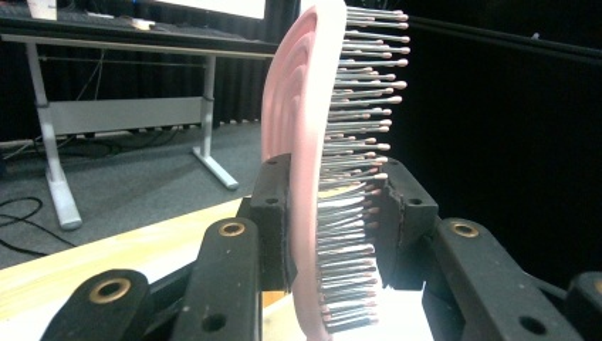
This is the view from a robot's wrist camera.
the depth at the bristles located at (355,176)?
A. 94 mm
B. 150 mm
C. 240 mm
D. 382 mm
A
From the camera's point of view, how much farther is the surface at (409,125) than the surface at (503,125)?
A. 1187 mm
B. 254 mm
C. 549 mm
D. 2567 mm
B
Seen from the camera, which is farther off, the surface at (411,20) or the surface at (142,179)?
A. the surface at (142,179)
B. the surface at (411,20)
A
